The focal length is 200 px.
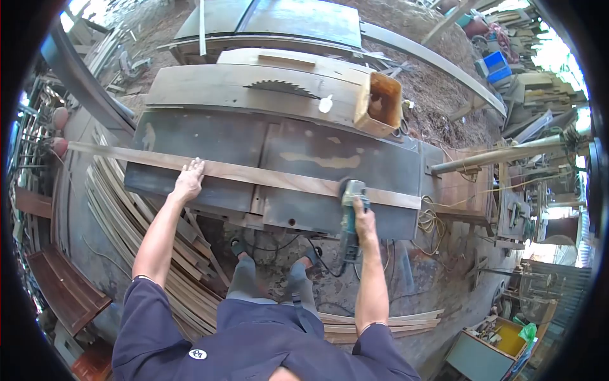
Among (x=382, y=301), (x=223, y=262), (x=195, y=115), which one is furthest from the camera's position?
(x=223, y=262)

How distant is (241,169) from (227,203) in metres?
0.119

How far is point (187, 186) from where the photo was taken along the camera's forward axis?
1.519 feet

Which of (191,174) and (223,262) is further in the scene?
(223,262)

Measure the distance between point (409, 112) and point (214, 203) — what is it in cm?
199.5

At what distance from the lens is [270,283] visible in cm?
132.9

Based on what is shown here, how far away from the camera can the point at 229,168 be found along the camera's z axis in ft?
1.960

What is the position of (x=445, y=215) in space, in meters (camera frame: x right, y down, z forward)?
(1.378, 0.264, 1.545)

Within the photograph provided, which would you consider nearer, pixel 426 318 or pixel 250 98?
pixel 250 98

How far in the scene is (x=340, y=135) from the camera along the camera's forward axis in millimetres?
670

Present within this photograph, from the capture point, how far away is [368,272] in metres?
0.456

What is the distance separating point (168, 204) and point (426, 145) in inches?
80.17

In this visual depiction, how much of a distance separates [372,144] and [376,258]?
16.38 inches

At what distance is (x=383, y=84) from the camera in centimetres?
57.8

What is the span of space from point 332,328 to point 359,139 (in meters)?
1.514

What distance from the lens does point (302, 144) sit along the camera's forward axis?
25.60 inches

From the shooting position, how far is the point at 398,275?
1.469 metres

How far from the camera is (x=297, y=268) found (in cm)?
117.8

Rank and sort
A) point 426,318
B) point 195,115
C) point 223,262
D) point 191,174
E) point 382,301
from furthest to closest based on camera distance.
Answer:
point 426,318
point 223,262
point 195,115
point 191,174
point 382,301

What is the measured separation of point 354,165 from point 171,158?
65.5 centimetres

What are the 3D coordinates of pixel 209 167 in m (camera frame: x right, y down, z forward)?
(-0.313, -0.069, 0.583)

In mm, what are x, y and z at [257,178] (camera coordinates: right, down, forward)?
(-152, -32, 612)

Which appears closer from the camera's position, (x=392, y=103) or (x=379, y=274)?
(x=379, y=274)
